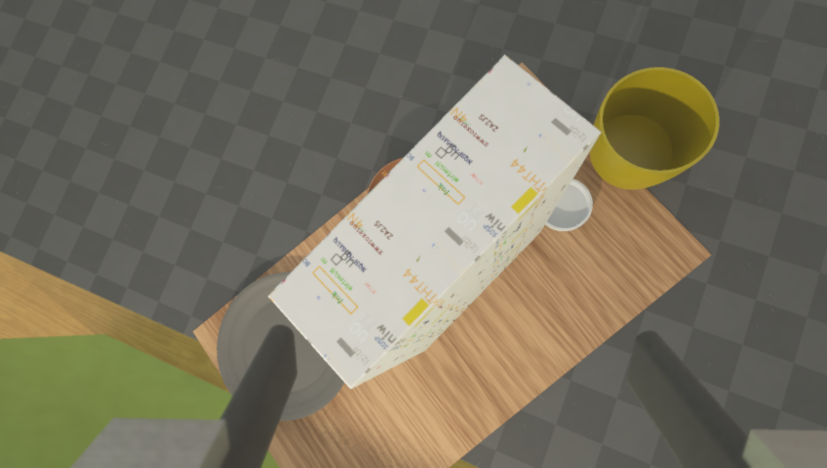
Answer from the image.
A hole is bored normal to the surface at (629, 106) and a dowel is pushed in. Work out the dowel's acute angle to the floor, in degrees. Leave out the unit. 8
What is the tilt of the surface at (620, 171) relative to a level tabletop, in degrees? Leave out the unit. 87
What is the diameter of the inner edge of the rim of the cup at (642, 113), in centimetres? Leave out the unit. 8.5
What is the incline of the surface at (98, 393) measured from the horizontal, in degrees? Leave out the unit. 90
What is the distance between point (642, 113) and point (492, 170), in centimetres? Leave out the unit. 31.6
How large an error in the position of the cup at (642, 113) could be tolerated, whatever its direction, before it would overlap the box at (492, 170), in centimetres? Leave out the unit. 7.2
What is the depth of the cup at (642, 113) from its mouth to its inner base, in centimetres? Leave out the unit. 7.3
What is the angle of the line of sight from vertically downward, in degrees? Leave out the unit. 13
